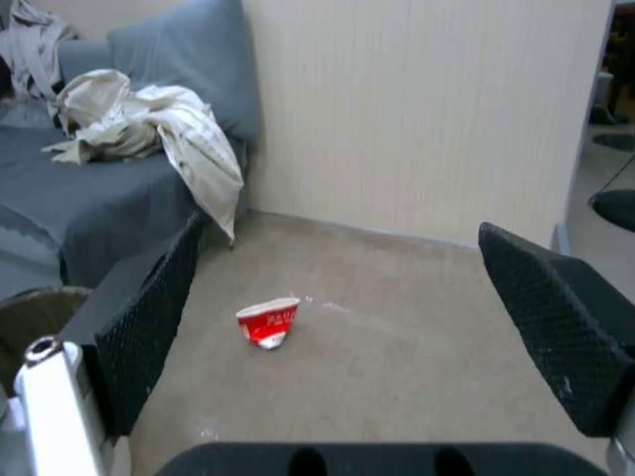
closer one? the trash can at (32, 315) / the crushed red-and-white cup The trash can, by the look of it.
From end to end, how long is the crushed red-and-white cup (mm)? It measures roughly 132 millimeters.
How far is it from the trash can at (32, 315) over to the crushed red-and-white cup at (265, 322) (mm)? approx 453 millimeters
